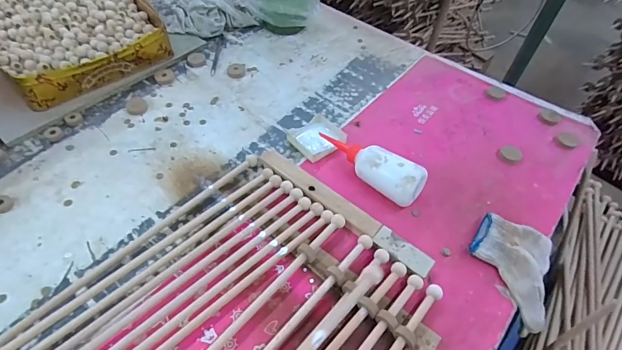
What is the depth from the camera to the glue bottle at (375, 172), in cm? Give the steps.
Edge pixels: (319, 133), (421, 191)
True size parallel to the image plane: about 17.7 cm
Size in the image = sqrt((421 - 319)^2 + (191 - 133)^2) = 117 px
Focal length: about 380 px
Distance = focal length * true size / size in the image = 380 * 17.7 / 117 = 57.5 cm
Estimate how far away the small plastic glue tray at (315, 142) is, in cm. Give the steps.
Edge pixels: (298, 151), (334, 123)
True size parallel to the image plane: about 7.4 cm
Size in the image = sqrt((334 - 298)^2 + (151 - 123)^2) = 46 px
Distance = focal length * true size / size in the image = 380 * 7.4 / 46 = 61.1 cm
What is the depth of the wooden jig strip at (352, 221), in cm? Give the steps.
Edge pixels: (261, 153), (429, 270)
True size parallel to the image plane: about 29.0 cm
Size in the image = sqrt((429 - 261)^2 + (270 - 153)^2) = 205 px
Distance = focal length * true size / size in the image = 380 * 29.0 / 205 = 53.8 cm
